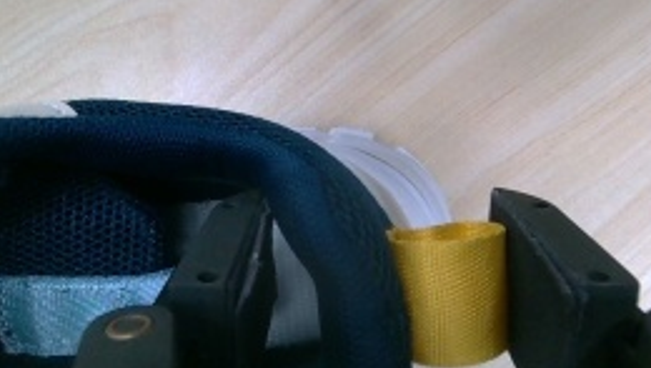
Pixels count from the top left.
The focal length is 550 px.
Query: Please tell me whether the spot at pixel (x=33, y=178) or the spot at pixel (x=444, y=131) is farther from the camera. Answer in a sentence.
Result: When the spot at pixel (x=33, y=178) and the spot at pixel (x=444, y=131) are compared by camera distance, the farther is the spot at pixel (x=444, y=131).
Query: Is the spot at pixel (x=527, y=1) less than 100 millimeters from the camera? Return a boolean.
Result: false
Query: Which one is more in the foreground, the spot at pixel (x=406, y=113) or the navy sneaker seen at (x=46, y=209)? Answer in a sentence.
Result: Of the spot at pixel (x=406, y=113) and the navy sneaker seen at (x=46, y=209), nearest the camera position is the navy sneaker seen at (x=46, y=209).
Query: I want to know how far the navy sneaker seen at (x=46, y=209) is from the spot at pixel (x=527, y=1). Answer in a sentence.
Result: The vector from the navy sneaker seen at (x=46, y=209) to the spot at pixel (x=527, y=1) has a length of 167 millimeters.
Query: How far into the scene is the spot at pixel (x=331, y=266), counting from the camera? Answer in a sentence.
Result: Looking through the camera, the spot at pixel (x=331, y=266) is about 95 millimeters away.
